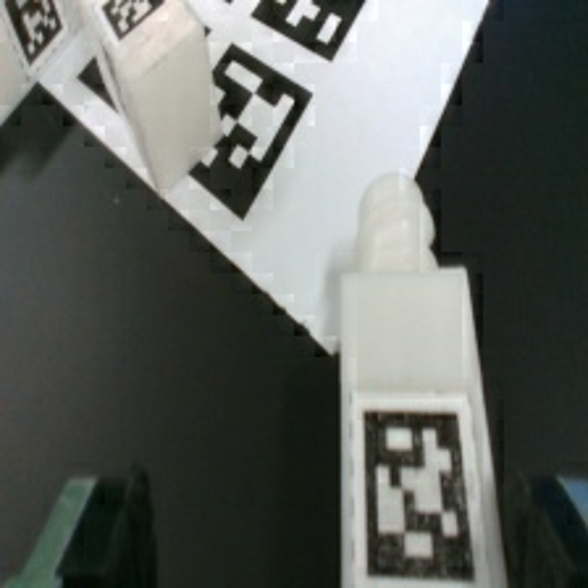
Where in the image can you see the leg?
[413,395]

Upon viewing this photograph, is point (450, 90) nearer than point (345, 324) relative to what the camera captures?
No

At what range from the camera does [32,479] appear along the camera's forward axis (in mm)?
130

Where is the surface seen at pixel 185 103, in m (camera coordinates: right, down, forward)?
(-0.044, -0.040, 0.161)

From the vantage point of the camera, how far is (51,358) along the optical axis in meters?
0.146

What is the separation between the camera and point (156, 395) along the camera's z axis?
135 millimetres

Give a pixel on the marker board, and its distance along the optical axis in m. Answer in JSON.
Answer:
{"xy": [355, 158], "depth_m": 0.164}

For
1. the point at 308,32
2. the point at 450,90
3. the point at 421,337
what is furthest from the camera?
the point at 308,32

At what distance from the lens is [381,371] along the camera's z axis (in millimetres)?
98

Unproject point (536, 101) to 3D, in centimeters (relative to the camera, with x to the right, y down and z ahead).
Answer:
(9.4, -4.2, 16.4)

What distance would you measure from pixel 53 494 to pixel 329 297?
93mm

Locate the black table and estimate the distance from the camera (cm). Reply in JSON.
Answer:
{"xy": [158, 381], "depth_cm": 13.7}

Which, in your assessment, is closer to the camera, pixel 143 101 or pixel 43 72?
pixel 143 101

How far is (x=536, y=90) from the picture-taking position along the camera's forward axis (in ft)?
0.545

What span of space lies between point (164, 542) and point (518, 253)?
12.3cm

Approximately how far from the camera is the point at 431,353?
0.320 ft

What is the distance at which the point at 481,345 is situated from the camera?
128mm

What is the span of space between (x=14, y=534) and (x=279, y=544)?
8.0cm

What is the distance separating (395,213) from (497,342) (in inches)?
1.65

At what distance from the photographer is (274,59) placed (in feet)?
0.634
